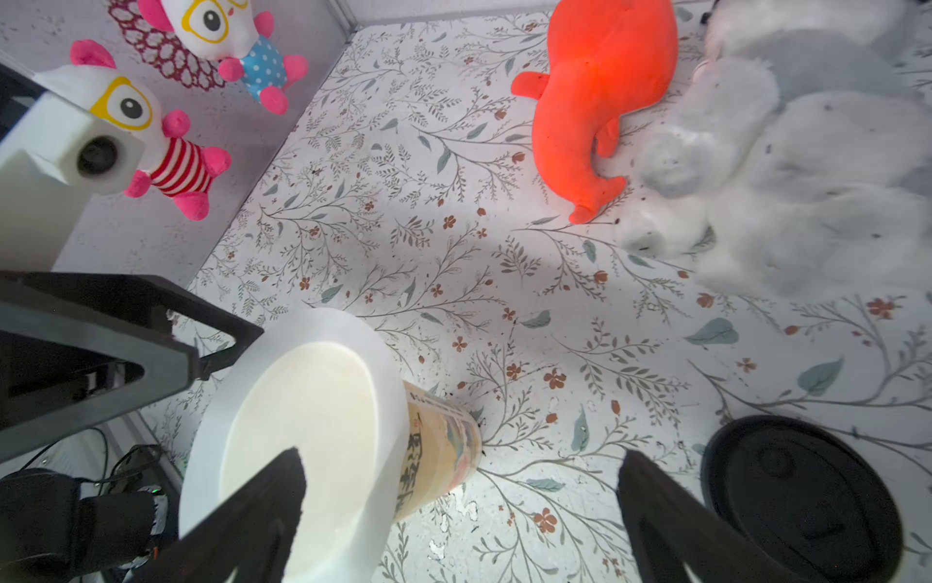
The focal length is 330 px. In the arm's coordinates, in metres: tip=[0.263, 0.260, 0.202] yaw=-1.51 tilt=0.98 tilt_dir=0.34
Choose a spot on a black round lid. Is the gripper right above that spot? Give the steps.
Black round lid: pixel (791, 487)
Where the gripper would land: (556, 466)
Error right in the image ~ 0.143 m
Error up in the image ~ -0.008 m
Image right, in the arm's axes = (cos(yaw), sin(yaw)) = (cos(-1.51), sin(-1.51)) = (0.061, -0.998)
Image up, in the arm's axes = (-sin(yaw), cos(yaw)) = (0.998, 0.061)
Move = error right * image right + error up * image up = 0.143 * (0.061, -0.998) + (-0.008) * (0.998, 0.061) = (0.001, -0.143) m
New position = tip + move = (0.263, 0.260) + (0.001, -0.143) = (0.264, 0.117) m
Length of the move = sqrt(0.001**2 + (-0.143)**2) = 0.143 m
Lined up (within 0.02 m)? 0.143 >= 0.02, so no
